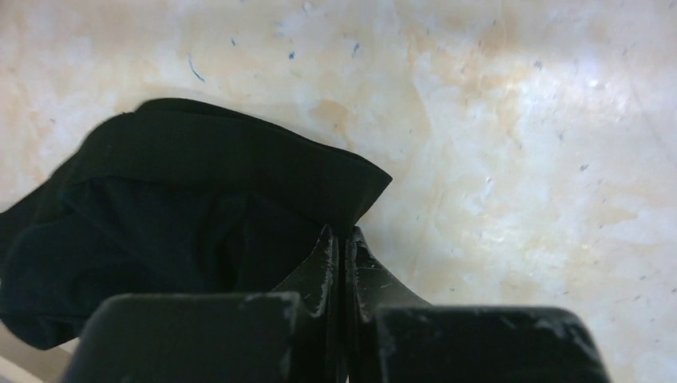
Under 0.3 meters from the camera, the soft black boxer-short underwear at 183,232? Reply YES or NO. YES
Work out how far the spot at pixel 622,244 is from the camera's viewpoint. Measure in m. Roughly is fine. 0.15 meters
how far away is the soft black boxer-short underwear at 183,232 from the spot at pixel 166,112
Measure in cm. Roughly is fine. 7 centimeters
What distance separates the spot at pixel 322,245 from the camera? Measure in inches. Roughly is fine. 5 inches
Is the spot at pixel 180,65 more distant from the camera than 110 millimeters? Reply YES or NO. YES
